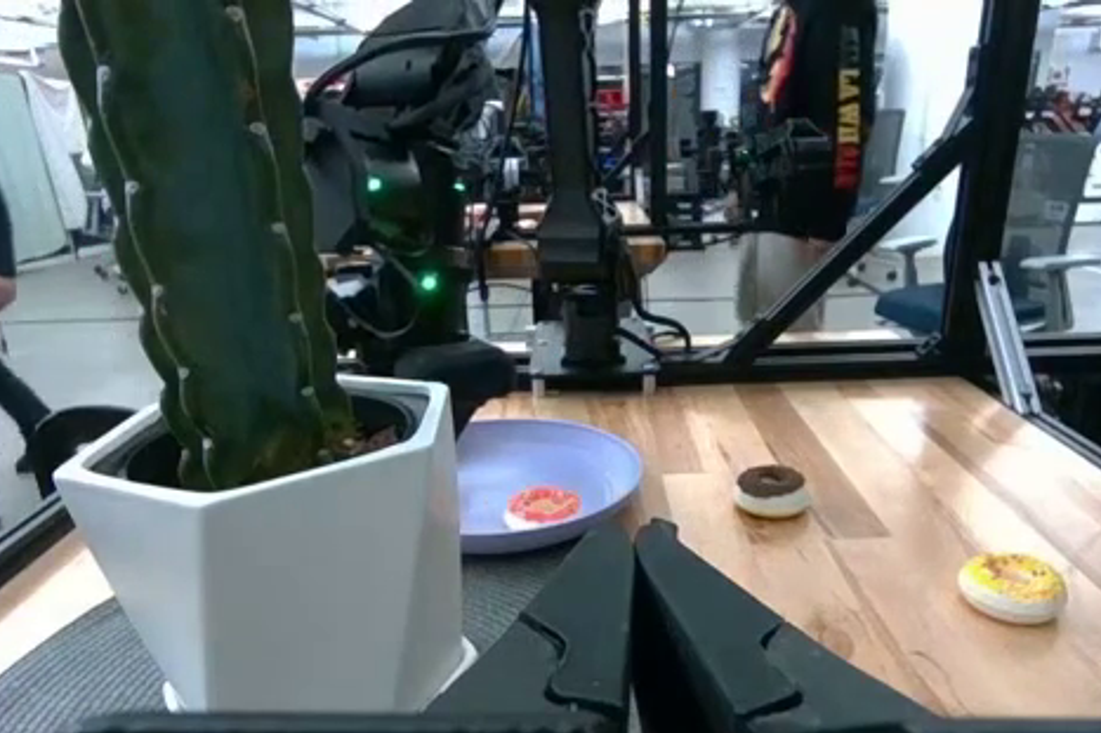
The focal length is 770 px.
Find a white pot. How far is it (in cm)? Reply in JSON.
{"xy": [284, 578], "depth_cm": 25.0}
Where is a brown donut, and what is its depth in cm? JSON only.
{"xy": [769, 481], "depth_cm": 50.4}
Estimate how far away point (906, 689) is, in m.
0.34
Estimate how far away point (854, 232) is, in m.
0.73
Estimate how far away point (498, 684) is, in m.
0.06
